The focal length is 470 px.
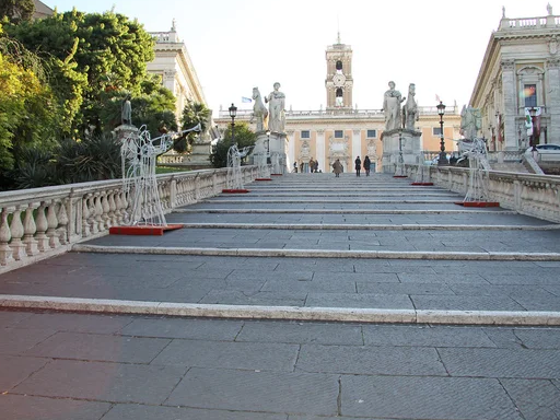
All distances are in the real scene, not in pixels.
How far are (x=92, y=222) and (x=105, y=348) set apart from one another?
4.72 metres

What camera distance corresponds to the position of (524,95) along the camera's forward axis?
45.8 m

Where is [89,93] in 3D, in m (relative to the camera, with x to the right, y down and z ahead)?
(-12.50, -7.63, 31.21)

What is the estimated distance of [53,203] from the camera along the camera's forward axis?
21.0 ft

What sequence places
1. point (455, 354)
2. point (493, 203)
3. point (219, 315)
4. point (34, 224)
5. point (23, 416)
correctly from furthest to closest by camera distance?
point (493, 203) → point (34, 224) → point (219, 315) → point (455, 354) → point (23, 416)

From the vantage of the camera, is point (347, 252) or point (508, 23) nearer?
point (347, 252)

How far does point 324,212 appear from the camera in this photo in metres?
10.5

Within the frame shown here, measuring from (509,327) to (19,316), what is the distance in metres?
3.92

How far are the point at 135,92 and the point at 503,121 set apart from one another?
34.3 m

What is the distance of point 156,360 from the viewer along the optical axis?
119 inches

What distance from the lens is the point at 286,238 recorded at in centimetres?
740

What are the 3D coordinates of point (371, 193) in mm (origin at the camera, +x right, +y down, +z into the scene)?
(2995, -555, 15323)

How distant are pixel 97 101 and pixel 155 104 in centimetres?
386

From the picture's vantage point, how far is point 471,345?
3.17 m

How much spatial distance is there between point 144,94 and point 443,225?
30.0 meters

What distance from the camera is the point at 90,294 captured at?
14.4 ft

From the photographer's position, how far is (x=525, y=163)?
27.3 m

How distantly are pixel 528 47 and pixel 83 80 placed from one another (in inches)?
1603

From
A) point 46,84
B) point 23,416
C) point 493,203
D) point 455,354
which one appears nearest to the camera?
point 23,416

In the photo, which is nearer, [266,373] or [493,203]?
[266,373]

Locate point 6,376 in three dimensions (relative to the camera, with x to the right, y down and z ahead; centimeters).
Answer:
(-162, 99, 282)

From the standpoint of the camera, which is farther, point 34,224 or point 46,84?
point 46,84

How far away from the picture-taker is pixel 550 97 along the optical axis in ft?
146
